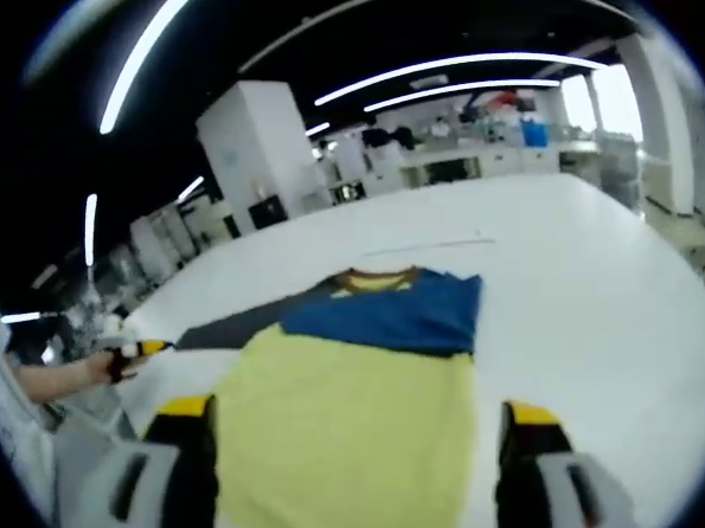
Straight-line distance, pixel (167, 220) to the garment near (356, 416): 6.35 m.
From the camera's viewpoint, the farther of pixel (378, 95) and the garment near (356, 416) is pixel (378, 95).
From the look of it, pixel (188, 225) is 5.07 m from the camera.
Measured in 3D, the distance from pixel (332, 223) to pixel (378, 95) is 6.06 m.
Relative to the camera, pixel (555, 188) sits at a depth of 0.59 m.
From the look of it, pixel (167, 220) is 4.65 m from the camera.
From where the picture was taken, pixel (332, 223) is about 0.96 m away.
Comparing how far pixel (234, 178) and pixel (470, 356) are from the camera, the farther is pixel (234, 178).
